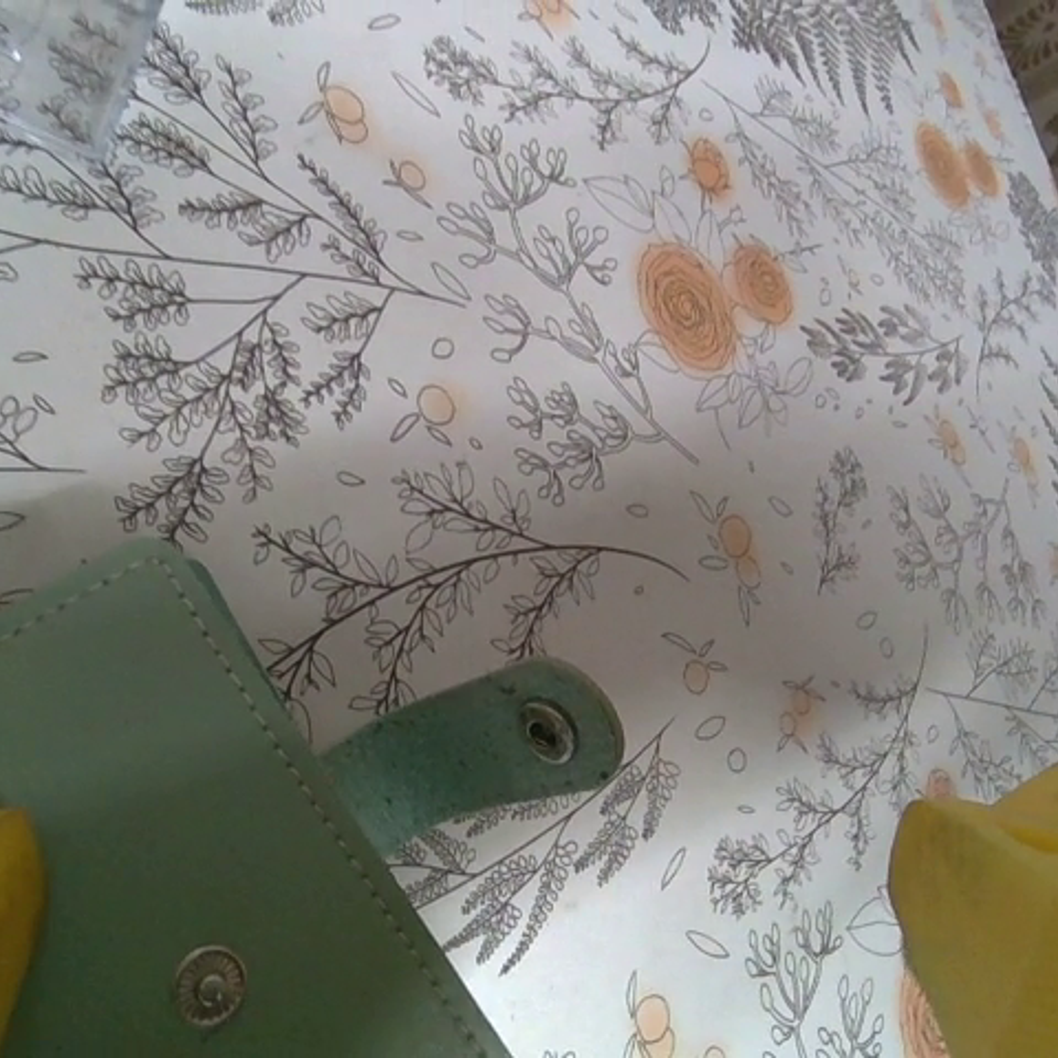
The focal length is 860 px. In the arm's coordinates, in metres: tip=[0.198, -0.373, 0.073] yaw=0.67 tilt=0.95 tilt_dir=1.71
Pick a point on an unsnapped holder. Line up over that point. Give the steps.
Unsnapped holder: pixel (153, 748)
Where the gripper would land: (350, 841)
Offset right in the picture ≈ -0.026 m
Offset up in the picture ≈ 0.010 m
Picture right, in the arm's axes = (cos(yaw), sin(yaw)) = (cos(0.67), sin(0.67)) = (0.784, 0.621)
Picture up, in the arm's axes = (-sin(yaw), cos(yaw)) = (-0.621, 0.784)
Move = offset right · picture right + offset up · picture up = -0.026 · (0.784, 0.621) + 0.010 · (-0.621, 0.784) = (-0.027, -0.008) m
Goal = tip + move = (0.198, -0.373) + (-0.027, -0.008) = (0.171, -0.381) m
Distance to move = √((-0.027)² + (-0.008)²) = 0.028 m
Lined up to begin with (within 0.02 m)? 0.028 ≥ 0.02, so no
